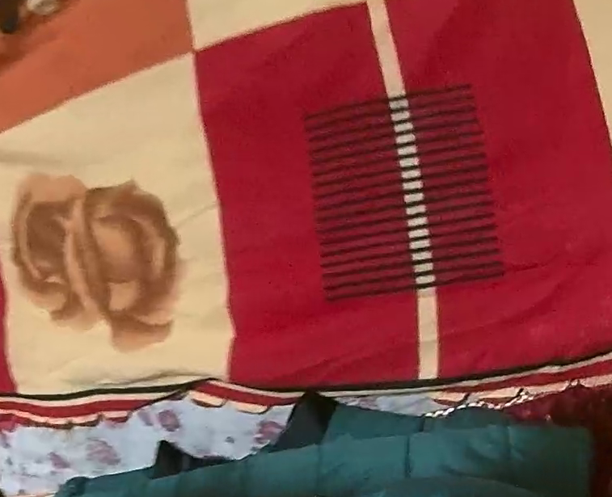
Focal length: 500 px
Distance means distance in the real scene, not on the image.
* **measured distance the point at (543, 115) to the point at (516, 114):** 2 cm
* **dist the point at (273, 208) to the point at (32, 124):** 25 cm
* **the point at (153, 420) camera range:** 40 cm
* **depth of the point at (32, 124):** 40 cm
* **depth at the point at (273, 208):** 35 cm
* **nearest pick (the point at (543, 115), the point at (246, 343)):** the point at (543, 115)
* **d(the point at (153, 420), the point at (246, 343)):** 13 cm
* **the point at (516, 114) depth:** 30 cm
